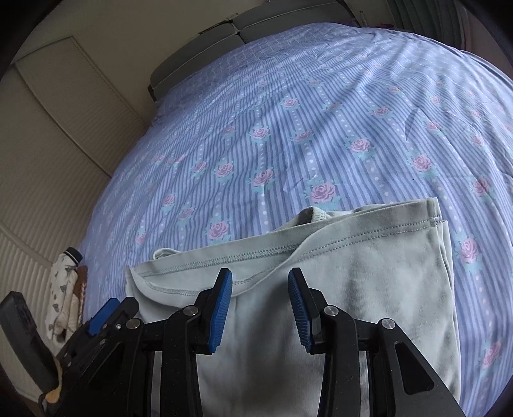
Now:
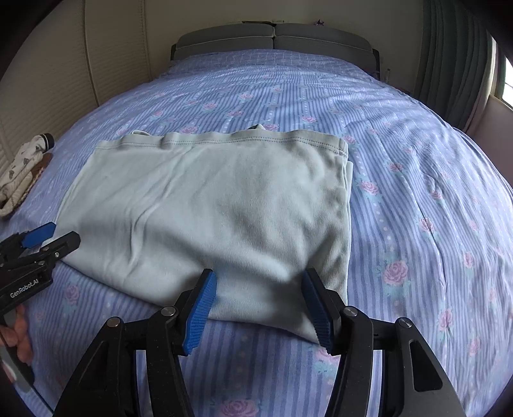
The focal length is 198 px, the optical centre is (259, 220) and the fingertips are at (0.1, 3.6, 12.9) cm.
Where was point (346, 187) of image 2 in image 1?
[450, 280]
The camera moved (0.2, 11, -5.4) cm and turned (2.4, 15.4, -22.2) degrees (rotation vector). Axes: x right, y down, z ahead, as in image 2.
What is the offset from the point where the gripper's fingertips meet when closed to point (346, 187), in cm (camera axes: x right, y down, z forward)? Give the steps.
Match in image 1: (450, 280)
Lens distortion: too large to triangulate
Depth by eye ≈ 15.4 cm
Right of the camera ≈ 7.3 cm
Down from the camera ≈ -2.8 cm
Offset = (right, down, depth) - fingertips = (7.3, -2.8, 15.4) - (0.1, 3.6, 12.9) = (7.2, -6.4, 2.5) cm
If I closed now, would that point be between the fingertips? no
